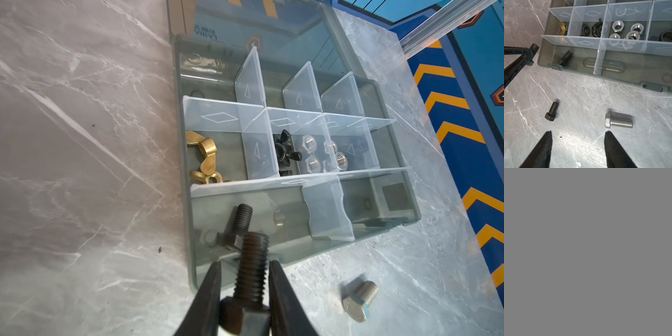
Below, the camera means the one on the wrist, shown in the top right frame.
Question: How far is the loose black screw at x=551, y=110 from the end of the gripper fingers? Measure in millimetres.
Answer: 193 millimetres

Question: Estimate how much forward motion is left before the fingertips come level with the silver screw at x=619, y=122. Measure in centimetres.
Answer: 8.5 centimetres

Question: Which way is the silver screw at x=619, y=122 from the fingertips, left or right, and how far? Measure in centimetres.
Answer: Right by 8.0 centimetres

